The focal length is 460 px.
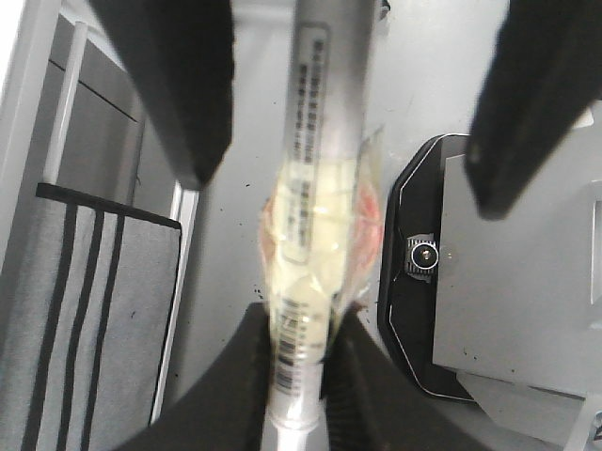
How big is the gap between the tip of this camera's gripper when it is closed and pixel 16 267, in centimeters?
30.1

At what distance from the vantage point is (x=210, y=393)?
75 millimetres

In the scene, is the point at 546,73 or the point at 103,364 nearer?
the point at 546,73

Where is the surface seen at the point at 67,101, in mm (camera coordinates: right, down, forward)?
(-185, -83, 370)

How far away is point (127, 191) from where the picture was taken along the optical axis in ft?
3.459

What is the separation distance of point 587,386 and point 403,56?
83.0 centimetres

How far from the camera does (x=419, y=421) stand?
0.227ft

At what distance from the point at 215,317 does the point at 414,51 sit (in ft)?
2.510

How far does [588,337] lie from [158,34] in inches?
20.63

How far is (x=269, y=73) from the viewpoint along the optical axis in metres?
1.131

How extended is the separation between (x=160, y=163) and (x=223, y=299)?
35.3cm

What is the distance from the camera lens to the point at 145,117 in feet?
3.522

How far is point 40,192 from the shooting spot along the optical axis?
0.352 m

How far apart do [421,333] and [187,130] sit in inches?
34.39

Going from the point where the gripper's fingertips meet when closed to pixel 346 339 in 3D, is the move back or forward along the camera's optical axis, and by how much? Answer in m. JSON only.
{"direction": "back", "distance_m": 0.022}

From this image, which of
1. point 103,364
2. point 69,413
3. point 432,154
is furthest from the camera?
point 432,154

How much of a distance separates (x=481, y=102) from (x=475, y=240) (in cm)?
67.5

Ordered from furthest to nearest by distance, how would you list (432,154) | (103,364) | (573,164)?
(432,154) > (573,164) > (103,364)

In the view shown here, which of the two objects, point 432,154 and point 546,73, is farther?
point 432,154

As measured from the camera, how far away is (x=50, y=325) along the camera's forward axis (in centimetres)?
37.1

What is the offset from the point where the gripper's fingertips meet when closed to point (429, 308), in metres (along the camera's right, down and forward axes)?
(0.238, 0.156, 0.748)

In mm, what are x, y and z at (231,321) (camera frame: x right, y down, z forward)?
(-155, 257, 1037)

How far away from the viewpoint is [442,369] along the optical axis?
0.866m

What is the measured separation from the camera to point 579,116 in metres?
0.062

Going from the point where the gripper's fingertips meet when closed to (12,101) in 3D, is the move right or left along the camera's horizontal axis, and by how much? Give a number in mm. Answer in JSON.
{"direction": "left", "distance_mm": 165}

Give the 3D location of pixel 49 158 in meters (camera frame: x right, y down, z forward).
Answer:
(-0.194, -0.037, 0.360)

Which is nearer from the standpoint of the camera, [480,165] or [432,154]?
[480,165]
